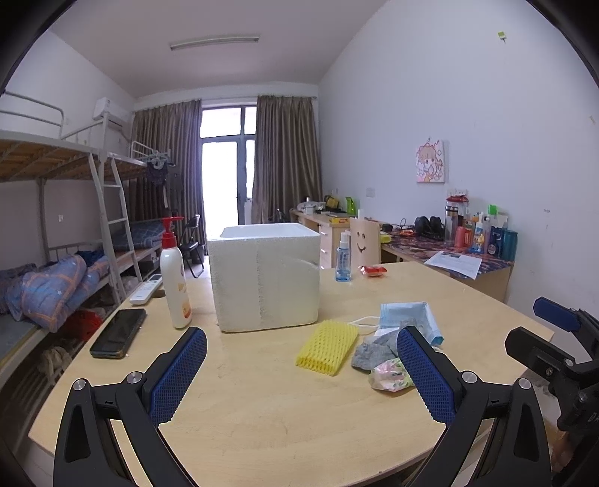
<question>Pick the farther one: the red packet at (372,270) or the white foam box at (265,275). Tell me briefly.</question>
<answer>I think the red packet.</answer>
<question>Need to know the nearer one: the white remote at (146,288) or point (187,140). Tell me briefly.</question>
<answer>The white remote at (146,288) is the nearer one.</answer>
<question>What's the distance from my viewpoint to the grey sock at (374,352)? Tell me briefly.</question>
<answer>28.6 centimetres from the camera.</answer>
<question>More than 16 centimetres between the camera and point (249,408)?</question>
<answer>Yep.</answer>
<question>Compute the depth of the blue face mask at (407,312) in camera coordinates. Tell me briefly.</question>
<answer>Maybe 36.6 centimetres.</answer>
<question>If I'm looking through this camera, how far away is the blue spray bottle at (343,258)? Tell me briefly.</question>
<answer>Estimated at 60.0 centimetres.</answer>
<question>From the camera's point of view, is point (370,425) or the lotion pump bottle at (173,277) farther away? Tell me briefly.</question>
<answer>The lotion pump bottle at (173,277) is farther.</answer>
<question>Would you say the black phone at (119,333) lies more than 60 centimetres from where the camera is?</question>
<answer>Nope.</answer>
